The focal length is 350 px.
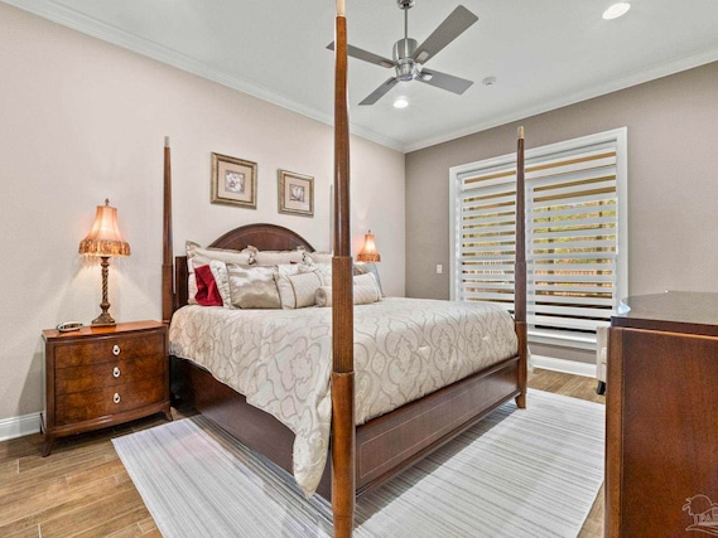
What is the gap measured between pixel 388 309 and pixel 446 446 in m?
0.93

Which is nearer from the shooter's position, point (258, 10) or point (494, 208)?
point (258, 10)

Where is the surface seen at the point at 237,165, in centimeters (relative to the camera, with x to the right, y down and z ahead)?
(-119, -101, 337)

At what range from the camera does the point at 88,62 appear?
2.54 m

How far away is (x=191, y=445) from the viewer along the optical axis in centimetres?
214

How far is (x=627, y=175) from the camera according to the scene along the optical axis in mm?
3433

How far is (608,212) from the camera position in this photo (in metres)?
3.56

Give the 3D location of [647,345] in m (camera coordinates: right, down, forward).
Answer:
(0.67, 0.18, 0.83)

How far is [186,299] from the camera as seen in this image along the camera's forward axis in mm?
2970

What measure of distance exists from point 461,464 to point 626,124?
11.5 ft

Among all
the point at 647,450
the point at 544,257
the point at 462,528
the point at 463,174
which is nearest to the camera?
the point at 647,450

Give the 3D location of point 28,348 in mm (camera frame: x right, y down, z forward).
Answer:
(-2231, 535, 2288)

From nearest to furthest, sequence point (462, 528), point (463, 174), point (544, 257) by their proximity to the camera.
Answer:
point (462, 528), point (544, 257), point (463, 174)

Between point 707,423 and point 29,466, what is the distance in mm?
2917

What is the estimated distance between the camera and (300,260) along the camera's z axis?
3481mm

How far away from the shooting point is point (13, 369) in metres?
2.24

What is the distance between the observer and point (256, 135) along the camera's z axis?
3536mm

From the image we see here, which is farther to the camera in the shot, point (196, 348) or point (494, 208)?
point (494, 208)

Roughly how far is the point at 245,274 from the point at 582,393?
3.05 metres

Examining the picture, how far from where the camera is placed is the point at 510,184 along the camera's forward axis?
14.0 feet

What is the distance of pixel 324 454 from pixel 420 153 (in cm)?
459

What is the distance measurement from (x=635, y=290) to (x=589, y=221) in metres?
0.78

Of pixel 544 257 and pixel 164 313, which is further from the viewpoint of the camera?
pixel 544 257
